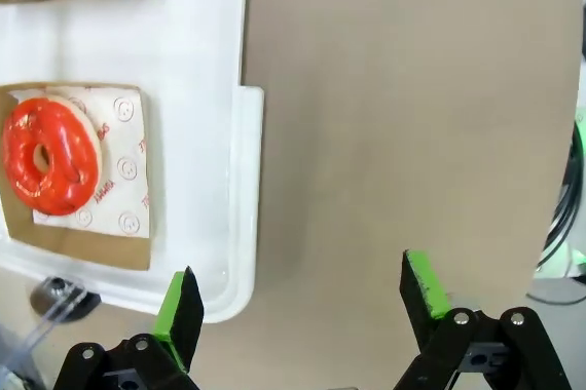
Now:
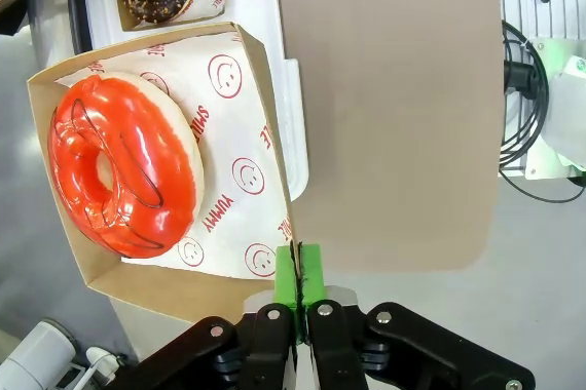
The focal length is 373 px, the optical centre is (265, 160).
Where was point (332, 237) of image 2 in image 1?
[278, 361]
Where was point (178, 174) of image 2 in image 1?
moved
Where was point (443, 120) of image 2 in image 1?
[478, 217]
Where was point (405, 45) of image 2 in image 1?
[447, 92]
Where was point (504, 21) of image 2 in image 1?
hidden
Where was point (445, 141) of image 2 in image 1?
[473, 247]
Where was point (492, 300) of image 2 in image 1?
hidden
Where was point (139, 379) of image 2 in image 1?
on the gripper
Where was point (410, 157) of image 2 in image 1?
hidden
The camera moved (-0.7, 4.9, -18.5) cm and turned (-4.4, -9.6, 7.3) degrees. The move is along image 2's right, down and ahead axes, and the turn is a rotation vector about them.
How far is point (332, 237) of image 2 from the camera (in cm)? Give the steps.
In image 1: (278, 361)
Lens distortion: too large to triangulate
Depth by eye ≈ 49.9 cm
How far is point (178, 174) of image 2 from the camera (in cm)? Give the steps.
In image 1: it moved, so can't triangulate
Depth by eye ≈ 14.5 cm
